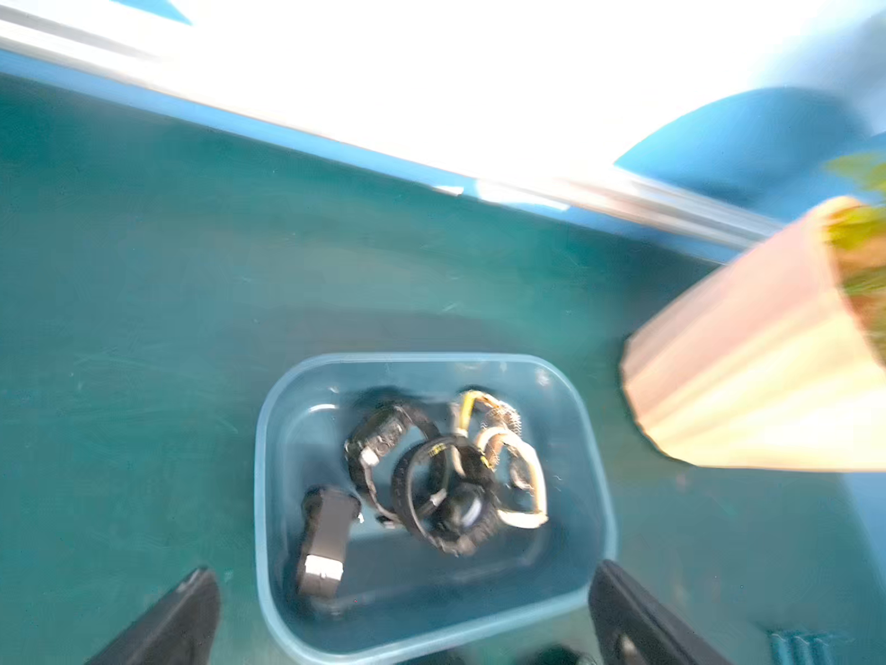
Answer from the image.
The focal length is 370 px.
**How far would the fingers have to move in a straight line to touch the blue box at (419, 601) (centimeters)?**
20.0 centimeters away.

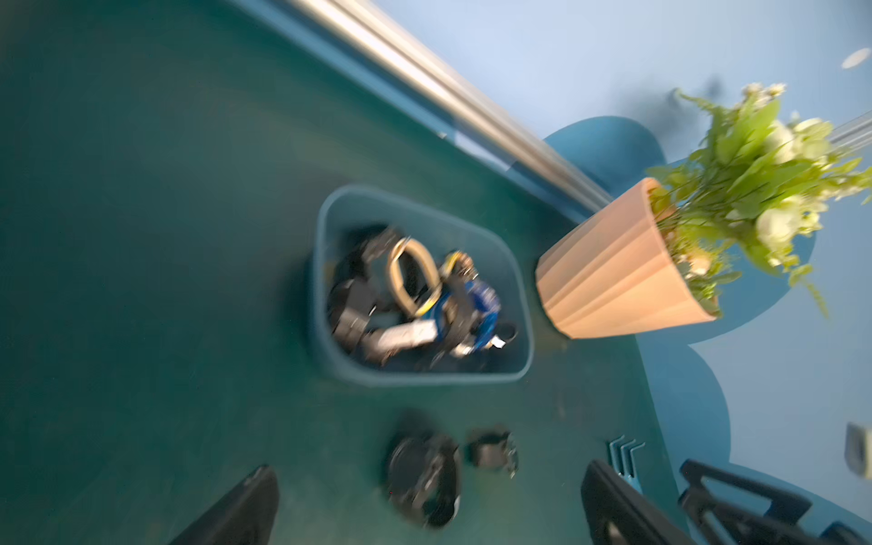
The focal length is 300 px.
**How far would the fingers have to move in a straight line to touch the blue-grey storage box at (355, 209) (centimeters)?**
22.5 centimeters away.

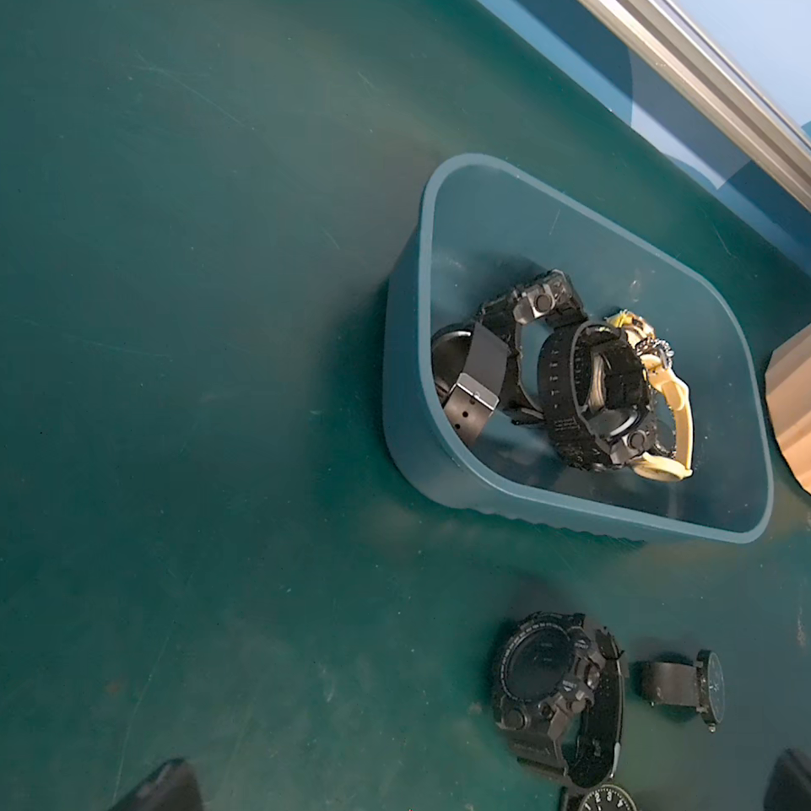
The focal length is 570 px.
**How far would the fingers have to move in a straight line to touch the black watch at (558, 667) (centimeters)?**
15.9 centimeters away.

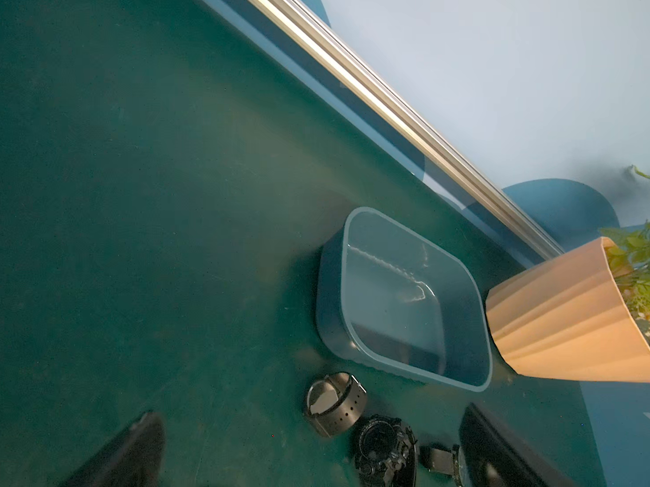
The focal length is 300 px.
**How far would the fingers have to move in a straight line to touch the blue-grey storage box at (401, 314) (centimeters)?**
31.7 centimeters away.

